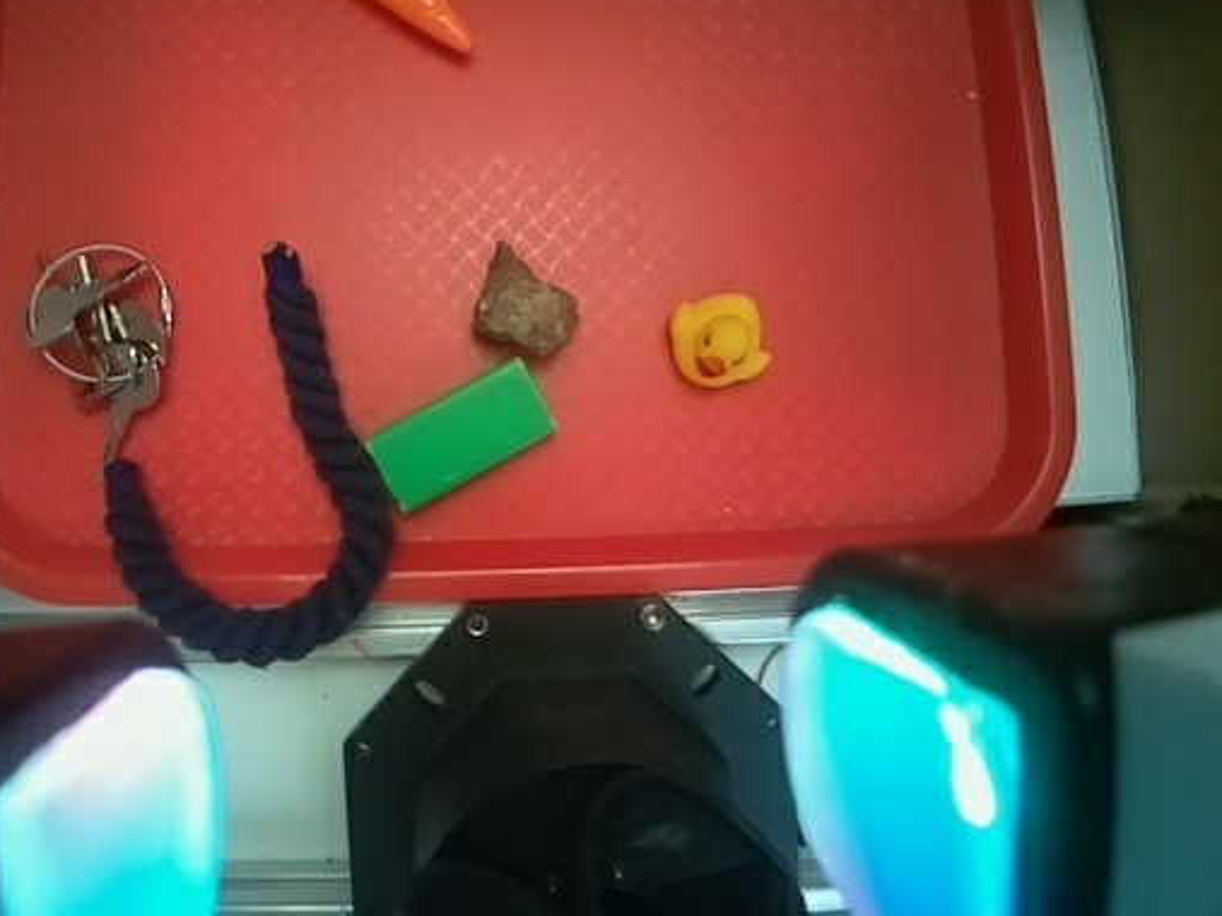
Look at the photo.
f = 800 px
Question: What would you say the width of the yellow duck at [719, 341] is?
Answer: about 3.3cm

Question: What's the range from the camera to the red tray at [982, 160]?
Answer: about 30.5cm

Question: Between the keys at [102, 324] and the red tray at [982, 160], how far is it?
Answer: about 34.3cm

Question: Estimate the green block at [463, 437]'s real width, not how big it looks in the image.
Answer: about 3.0cm

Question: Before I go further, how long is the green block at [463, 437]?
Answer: about 6.3cm

